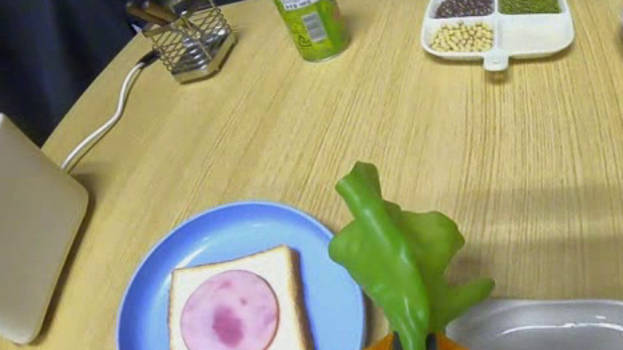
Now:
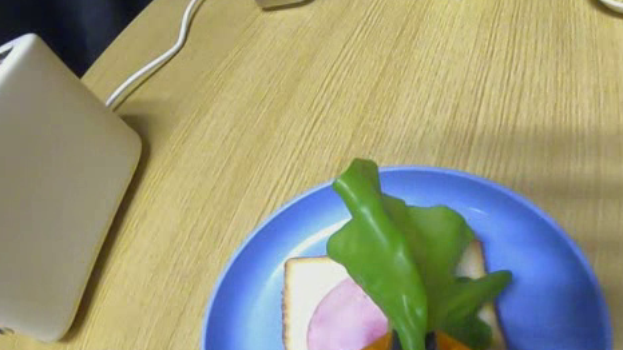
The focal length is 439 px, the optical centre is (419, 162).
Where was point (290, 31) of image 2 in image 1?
[197, 100]
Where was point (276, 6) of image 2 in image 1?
[189, 79]
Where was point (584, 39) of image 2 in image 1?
[411, 87]
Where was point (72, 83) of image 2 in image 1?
[34, 151]
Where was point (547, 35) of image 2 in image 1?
[381, 88]
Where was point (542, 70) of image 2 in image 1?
[369, 119]
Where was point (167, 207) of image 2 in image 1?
[107, 243]
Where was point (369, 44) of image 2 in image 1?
[249, 109]
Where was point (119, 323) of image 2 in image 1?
[74, 329]
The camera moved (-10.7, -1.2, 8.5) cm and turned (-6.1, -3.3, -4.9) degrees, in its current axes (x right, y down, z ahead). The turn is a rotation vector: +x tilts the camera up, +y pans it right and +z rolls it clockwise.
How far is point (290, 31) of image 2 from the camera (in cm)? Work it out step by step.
Same point in image 1: (197, 100)
Lens distortion: too large to triangulate
Depth by eye ≈ 40.8 cm
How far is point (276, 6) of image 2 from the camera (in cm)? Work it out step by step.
Same point in image 1: (189, 79)
Lens distortion: too large to triangulate
Depth by eye ≈ 43.1 cm
